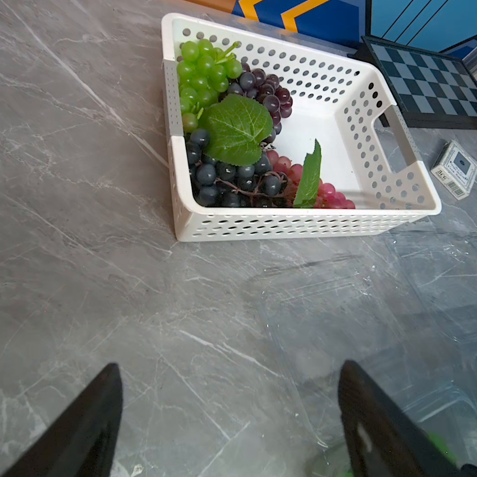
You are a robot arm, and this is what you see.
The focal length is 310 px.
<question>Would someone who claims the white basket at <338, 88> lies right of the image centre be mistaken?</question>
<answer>no</answer>
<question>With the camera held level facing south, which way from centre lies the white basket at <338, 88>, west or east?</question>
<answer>west</answer>
